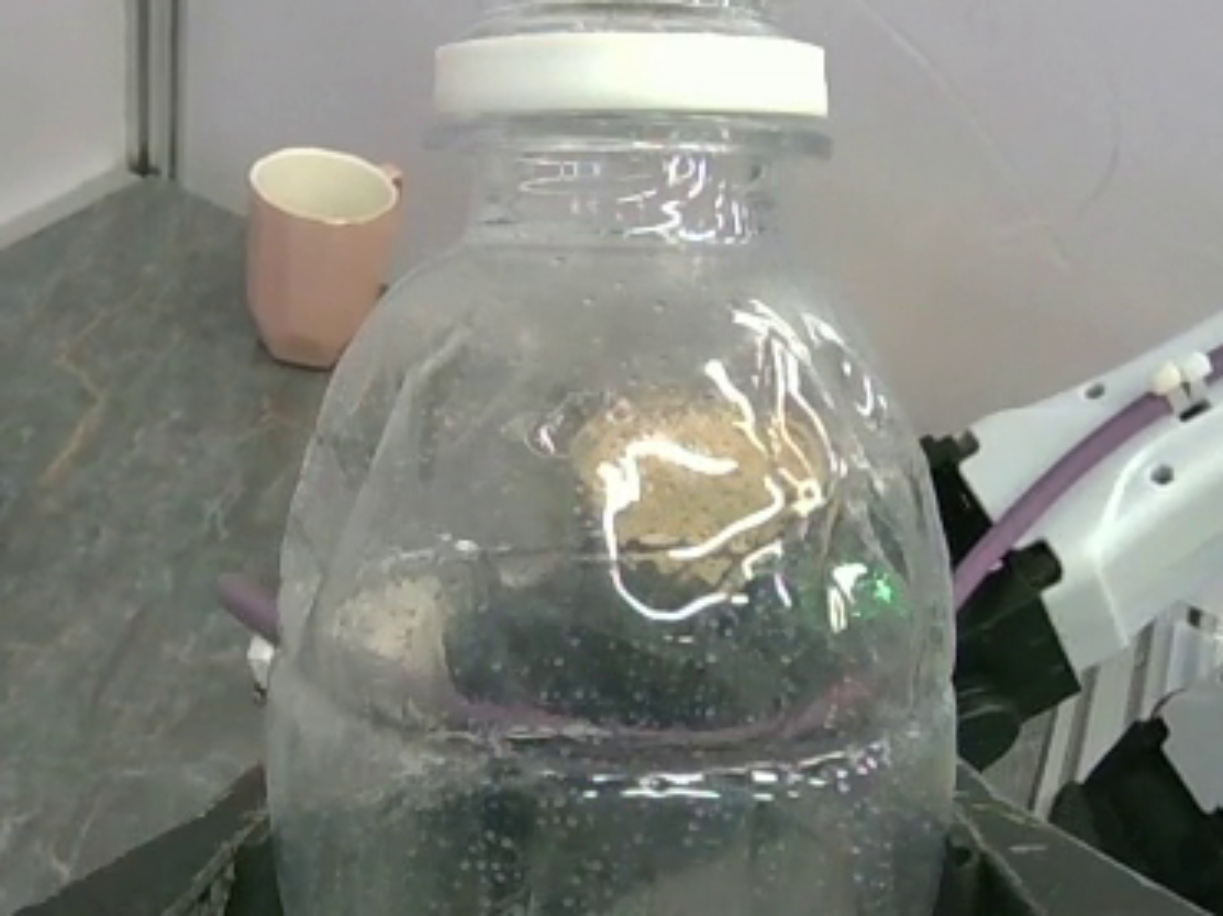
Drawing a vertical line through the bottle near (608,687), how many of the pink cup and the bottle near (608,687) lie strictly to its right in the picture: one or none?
none
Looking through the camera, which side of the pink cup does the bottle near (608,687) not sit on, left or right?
left
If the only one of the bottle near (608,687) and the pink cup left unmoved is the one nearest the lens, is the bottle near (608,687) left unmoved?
yes
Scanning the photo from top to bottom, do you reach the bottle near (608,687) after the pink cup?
yes
